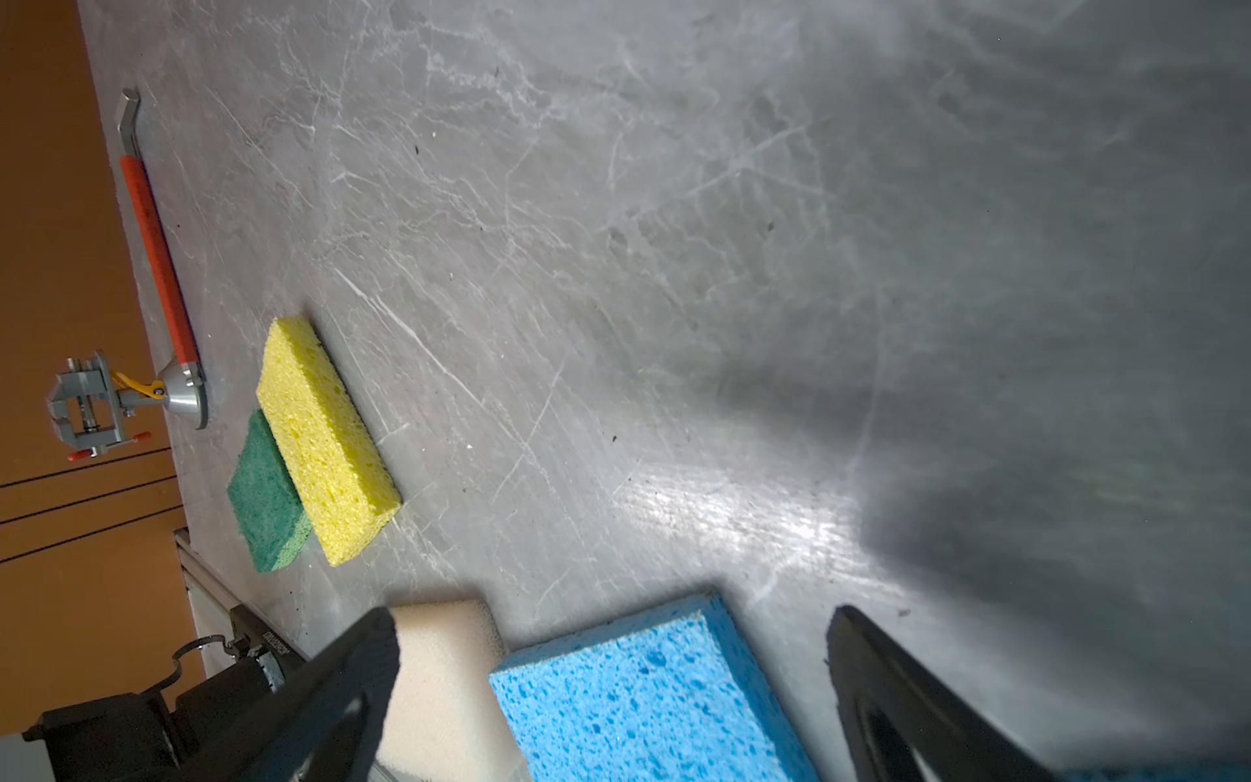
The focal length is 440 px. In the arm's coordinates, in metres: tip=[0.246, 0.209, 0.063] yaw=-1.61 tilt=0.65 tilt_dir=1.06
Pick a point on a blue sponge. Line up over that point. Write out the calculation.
Blue sponge: at (649, 696)
Spot straight below the gripper: (709, 526)
Offset right in the picture ≈ -0.013 m
Offset up in the picture ≈ -0.055 m
Picture right, in the arm's axes = (cos(yaw), sin(yaw)) = (cos(-1.61), sin(-1.61)) = (-0.039, -0.999)
Picture up, in the arm's axes = (-sin(yaw), cos(yaw)) = (0.999, -0.039)
Move = offset right × picture right + offset up × picture up = -0.013 × (-0.039, -0.999) + (-0.055) × (0.999, -0.039) = (-0.054, 0.015) m
Target = tip + move = (0.246, 0.209) + (-0.054, 0.015) = (0.192, 0.224) m
Distance to move = √((-0.054)² + 0.015²) = 0.056 m
Lined up already (within 0.02 m)? 0.056 ≥ 0.02, so no
